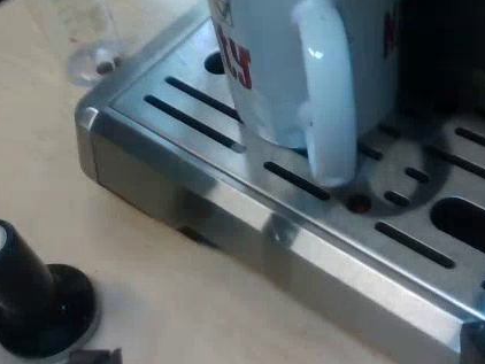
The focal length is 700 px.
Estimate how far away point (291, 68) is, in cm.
27.8
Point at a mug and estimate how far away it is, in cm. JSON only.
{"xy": [282, 46], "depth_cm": 27.0}
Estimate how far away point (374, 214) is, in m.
0.29
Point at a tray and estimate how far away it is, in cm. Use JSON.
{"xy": [361, 287], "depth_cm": 28.3}
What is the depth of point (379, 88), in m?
0.30
